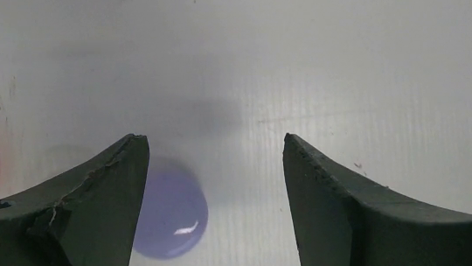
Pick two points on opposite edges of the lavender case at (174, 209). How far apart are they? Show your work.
True size ≈ 5.3 cm
Endpoints: (165, 259), (184, 165)
Size in the image = sqrt((184 - 165)^2 + (259 - 165)^2) = 96 px
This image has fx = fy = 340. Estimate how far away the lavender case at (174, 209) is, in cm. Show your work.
Distance = focal length * true size / size in the image = 340 * 5.3 / 96 = 18.8 cm
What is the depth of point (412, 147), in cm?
22.0
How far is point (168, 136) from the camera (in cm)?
20.2
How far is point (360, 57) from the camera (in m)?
0.21
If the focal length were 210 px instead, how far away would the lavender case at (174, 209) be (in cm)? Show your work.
Distance = focal length * true size / size in the image = 210 * 5.3 / 96 = 11.6 cm
